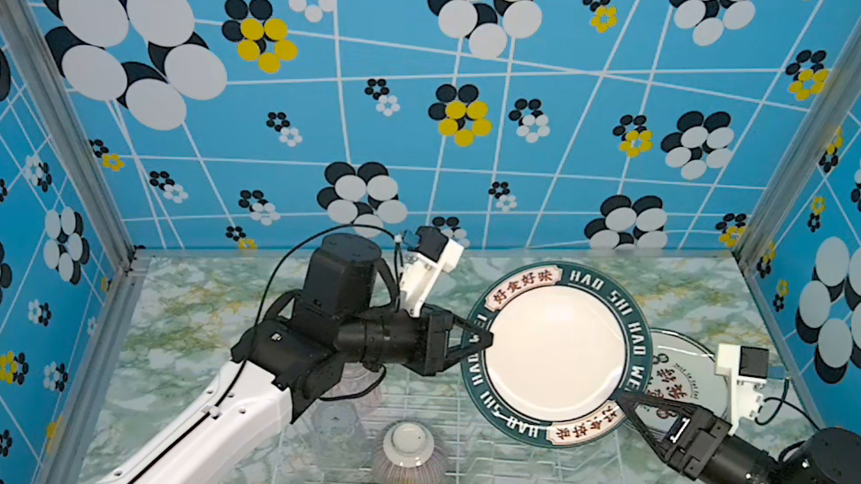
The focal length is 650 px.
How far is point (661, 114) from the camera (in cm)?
104.4
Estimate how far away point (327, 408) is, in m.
0.889
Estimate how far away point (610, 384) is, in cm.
69.9
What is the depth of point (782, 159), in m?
1.101
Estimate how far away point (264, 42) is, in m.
0.956
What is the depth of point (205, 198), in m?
1.172
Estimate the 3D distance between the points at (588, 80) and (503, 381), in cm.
54.9
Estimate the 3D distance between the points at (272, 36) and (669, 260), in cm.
80.5
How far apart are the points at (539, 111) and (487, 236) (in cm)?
27.0
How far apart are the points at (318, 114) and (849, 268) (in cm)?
86.0
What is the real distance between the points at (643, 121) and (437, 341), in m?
0.645
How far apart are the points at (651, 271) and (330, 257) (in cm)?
81.7
